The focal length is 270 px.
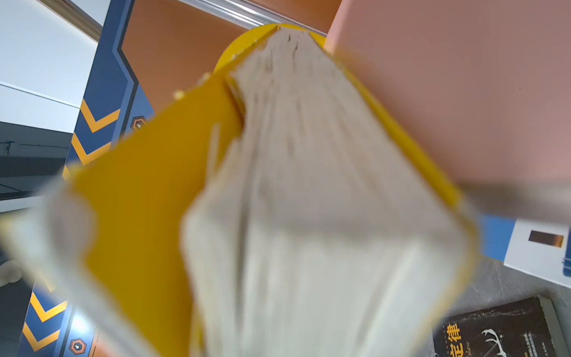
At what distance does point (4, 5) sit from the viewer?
1.50 meters

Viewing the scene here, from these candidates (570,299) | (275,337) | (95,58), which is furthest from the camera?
(95,58)

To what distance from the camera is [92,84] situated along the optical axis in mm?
702

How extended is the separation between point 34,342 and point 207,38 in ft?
2.95

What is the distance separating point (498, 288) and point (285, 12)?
2.288ft

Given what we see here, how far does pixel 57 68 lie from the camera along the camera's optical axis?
193.2 cm

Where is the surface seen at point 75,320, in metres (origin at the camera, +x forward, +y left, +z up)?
(0.727, 0.574, -0.366)

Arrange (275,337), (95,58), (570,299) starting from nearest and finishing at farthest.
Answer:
(275,337) → (570,299) → (95,58)

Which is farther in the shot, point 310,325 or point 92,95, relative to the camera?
point 92,95

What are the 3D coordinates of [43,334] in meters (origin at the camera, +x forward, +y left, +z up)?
(0.724, 0.658, -0.399)

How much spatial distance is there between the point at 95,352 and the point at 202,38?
848 millimetres

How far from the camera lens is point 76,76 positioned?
6.910 feet

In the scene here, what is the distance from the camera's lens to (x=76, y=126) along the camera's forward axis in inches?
27.69

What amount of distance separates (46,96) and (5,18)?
49.7 cm

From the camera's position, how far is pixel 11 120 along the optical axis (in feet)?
5.59

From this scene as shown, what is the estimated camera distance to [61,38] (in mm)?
1890

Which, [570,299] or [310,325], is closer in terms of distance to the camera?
[310,325]

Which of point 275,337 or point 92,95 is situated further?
point 92,95

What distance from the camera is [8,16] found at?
1.53 meters

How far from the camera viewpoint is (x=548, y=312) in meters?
0.35

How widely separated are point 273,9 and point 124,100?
43.3 cm

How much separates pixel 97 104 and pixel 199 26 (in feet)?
1.05

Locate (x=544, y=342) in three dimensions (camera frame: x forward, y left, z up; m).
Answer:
(0.339, -0.342, -0.203)
